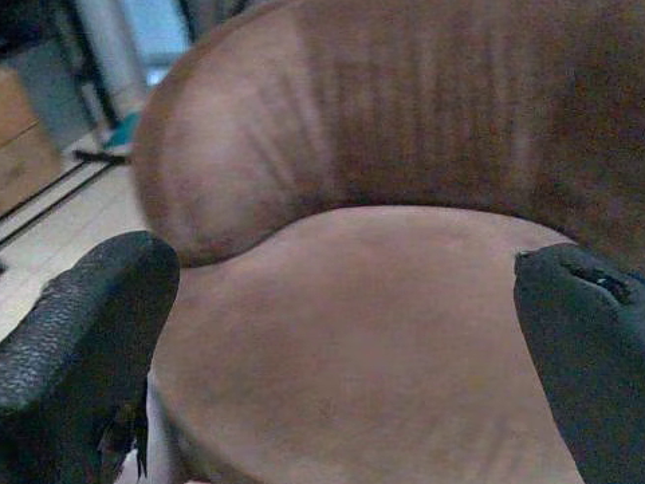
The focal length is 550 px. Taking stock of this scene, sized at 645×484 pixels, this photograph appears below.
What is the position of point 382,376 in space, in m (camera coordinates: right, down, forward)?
(0.068, 0.152, 0.629)

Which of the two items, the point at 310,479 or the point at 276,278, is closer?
the point at 310,479

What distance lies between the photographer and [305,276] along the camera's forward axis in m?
0.787

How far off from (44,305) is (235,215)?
0.796 m

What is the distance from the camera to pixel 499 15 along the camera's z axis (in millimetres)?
801

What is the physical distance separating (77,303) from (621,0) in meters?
0.837

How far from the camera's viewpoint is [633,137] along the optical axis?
68.6cm

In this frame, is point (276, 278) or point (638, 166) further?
point (276, 278)

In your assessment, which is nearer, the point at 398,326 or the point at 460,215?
the point at 398,326

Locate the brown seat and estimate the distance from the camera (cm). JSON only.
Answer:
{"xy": [376, 359], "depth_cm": 64.5}

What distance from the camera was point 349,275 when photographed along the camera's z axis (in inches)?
30.54

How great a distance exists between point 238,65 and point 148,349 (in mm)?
823

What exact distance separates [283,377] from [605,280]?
0.597 meters

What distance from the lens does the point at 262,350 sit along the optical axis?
0.683m

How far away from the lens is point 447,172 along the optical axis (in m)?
0.890

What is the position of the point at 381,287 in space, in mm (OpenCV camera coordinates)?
(79, 62, 748)

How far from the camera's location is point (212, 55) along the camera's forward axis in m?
0.846

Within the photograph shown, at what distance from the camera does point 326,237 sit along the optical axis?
878mm
